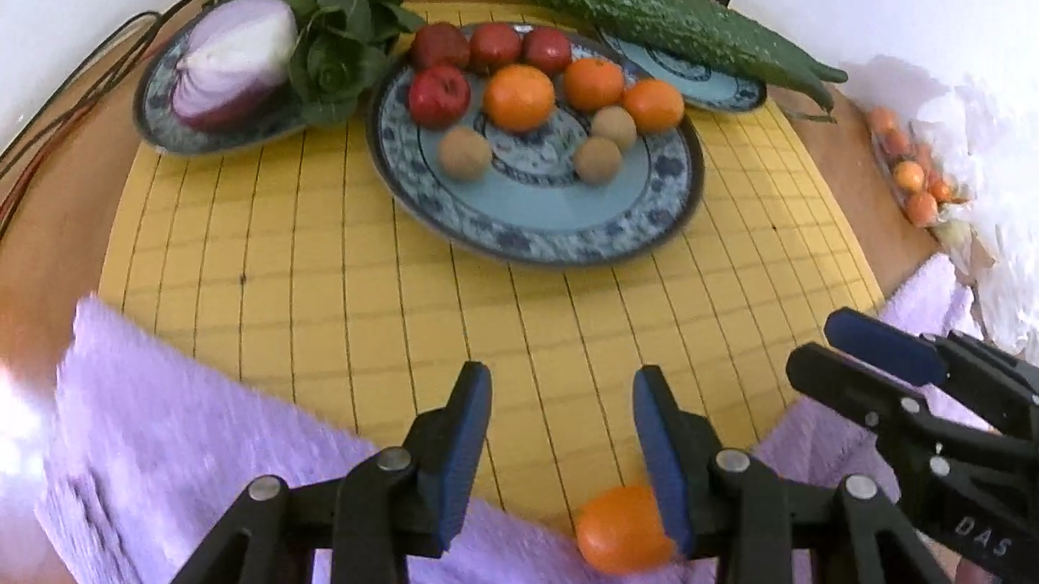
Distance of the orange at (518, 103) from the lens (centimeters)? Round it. 20
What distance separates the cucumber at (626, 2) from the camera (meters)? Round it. 0.25
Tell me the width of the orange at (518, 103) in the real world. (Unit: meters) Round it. 0.03
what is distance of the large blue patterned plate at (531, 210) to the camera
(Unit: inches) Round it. 8
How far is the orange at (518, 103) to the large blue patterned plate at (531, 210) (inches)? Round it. 2
